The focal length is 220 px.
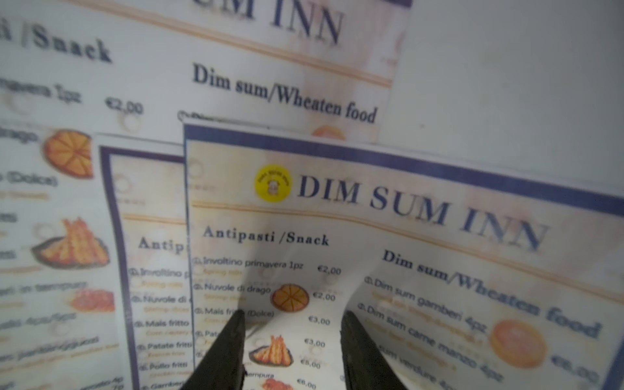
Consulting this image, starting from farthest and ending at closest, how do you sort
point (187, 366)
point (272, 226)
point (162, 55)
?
1. point (187, 366)
2. point (272, 226)
3. point (162, 55)

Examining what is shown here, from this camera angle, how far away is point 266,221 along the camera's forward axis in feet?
0.26

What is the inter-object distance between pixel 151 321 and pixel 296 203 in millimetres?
77

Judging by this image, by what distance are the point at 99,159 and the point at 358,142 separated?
79 millimetres

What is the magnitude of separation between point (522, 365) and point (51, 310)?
165 mm

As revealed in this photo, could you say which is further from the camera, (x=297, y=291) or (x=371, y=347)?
(x=297, y=291)

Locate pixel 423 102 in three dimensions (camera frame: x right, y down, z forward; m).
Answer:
(0.036, -0.026, 0.064)

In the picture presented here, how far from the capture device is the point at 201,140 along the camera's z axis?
0.07 m

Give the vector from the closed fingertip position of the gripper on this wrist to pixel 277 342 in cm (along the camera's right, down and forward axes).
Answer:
(-1.2, 1.4, 0.8)

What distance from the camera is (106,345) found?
0.297 ft

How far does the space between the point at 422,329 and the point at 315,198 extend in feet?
0.21

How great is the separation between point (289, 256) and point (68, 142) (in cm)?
7.6

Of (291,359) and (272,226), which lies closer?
(272,226)

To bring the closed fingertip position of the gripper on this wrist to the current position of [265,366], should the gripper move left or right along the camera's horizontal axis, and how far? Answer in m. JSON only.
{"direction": "left", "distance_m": 0.018}

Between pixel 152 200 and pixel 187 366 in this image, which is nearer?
pixel 152 200

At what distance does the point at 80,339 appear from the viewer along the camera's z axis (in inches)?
3.38

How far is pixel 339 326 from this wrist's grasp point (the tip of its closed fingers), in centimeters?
1.7

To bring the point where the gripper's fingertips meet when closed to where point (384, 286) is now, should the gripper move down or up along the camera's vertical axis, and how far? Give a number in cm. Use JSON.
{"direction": "up", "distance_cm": 1.8}

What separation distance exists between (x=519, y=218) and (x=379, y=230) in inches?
1.56

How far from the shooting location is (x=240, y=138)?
6.8cm

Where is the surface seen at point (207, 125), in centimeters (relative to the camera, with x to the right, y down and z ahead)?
(-2.8, -2.0, 6.5)

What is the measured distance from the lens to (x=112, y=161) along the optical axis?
6.6 centimetres

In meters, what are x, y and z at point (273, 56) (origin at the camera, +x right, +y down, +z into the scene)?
(-0.007, -0.036, 0.060)

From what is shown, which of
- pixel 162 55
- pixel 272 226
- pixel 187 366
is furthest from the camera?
pixel 187 366

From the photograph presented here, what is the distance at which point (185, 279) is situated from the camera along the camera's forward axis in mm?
86

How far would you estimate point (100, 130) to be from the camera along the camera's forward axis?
63 mm

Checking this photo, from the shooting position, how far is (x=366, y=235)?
0.08m
